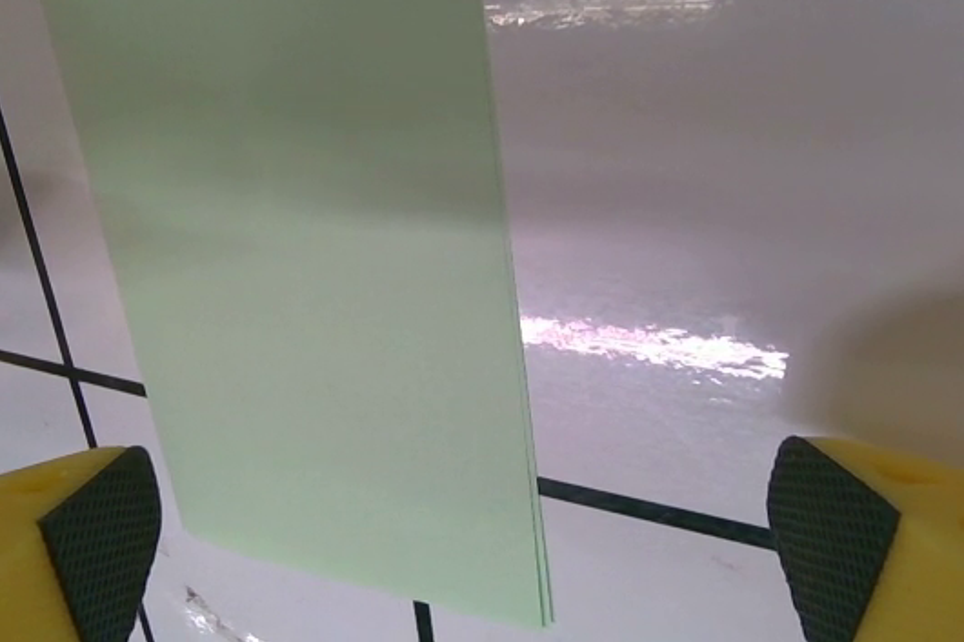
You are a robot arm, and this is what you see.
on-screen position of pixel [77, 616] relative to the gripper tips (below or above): below
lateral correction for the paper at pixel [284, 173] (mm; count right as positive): -32
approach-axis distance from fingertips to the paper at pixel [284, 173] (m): 0.052
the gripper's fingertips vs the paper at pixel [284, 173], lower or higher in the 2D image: lower
